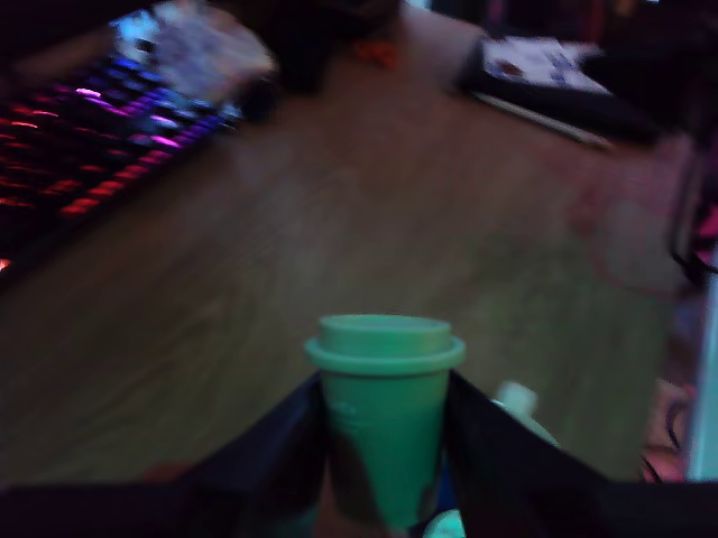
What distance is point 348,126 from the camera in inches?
19.41

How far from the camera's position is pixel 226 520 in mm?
63

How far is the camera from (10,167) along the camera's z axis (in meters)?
0.362

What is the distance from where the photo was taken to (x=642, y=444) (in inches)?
12.19

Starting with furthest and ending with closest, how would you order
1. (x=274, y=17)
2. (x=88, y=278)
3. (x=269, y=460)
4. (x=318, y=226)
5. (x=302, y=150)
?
(x=274, y=17) > (x=302, y=150) > (x=318, y=226) > (x=88, y=278) > (x=269, y=460)

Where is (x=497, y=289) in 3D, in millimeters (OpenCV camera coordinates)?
(101, 12, 379)

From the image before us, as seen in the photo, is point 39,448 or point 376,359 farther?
point 39,448

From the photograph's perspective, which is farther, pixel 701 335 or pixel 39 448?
pixel 701 335

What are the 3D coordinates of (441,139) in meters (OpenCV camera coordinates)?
(0.077, -0.130, 0.492)

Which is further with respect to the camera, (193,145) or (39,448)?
(193,145)

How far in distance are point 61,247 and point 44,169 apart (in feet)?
0.187

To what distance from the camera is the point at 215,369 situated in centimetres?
31.9

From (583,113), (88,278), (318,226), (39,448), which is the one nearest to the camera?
(39,448)

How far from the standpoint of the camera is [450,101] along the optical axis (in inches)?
21.06

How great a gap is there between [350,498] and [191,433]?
0.210 metres

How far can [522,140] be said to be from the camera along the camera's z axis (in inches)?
19.70

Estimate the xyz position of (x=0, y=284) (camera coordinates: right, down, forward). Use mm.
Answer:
(-241, 7, 338)

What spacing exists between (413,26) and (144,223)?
1.415 ft

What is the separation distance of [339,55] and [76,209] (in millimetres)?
344

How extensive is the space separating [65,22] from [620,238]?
44.8 cm

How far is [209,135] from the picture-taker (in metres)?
0.443

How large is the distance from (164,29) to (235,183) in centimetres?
20.7

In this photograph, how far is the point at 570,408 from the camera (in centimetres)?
32.2
